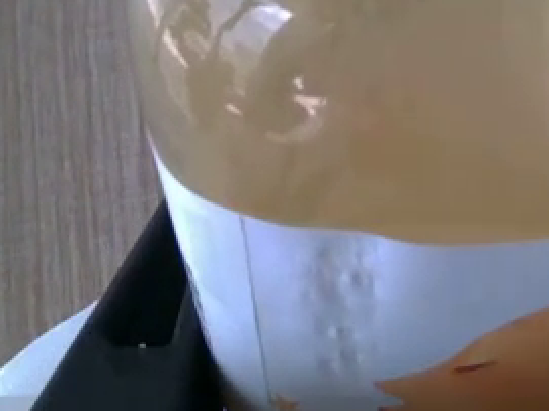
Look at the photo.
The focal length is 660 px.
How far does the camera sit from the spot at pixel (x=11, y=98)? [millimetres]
The depth is 184 millimetres.

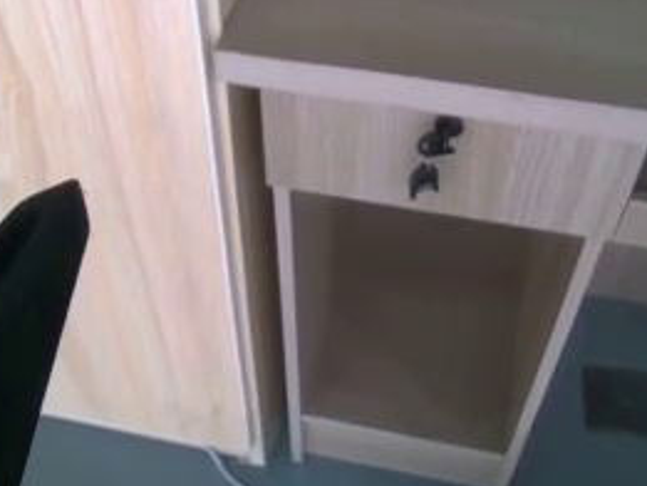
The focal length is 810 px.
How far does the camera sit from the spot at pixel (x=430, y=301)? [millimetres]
The depth is 1047 millimetres.

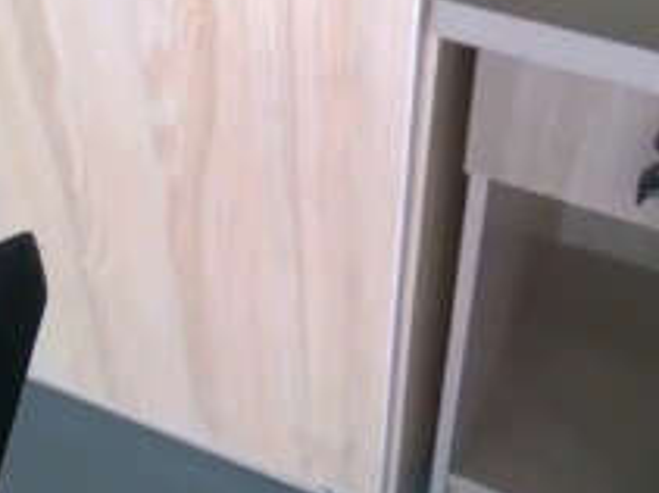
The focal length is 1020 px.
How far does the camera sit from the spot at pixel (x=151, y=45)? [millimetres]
The depth is 712 millimetres.

